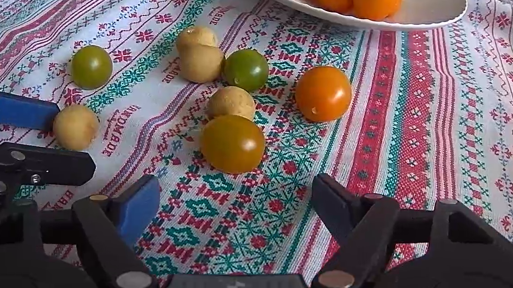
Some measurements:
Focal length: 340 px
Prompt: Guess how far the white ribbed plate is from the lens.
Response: 25.7 cm.

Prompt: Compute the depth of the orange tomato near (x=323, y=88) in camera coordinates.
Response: 18.3 cm.

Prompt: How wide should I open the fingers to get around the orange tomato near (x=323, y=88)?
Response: 3.2 cm.

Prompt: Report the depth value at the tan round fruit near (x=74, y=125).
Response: 17.3 cm.

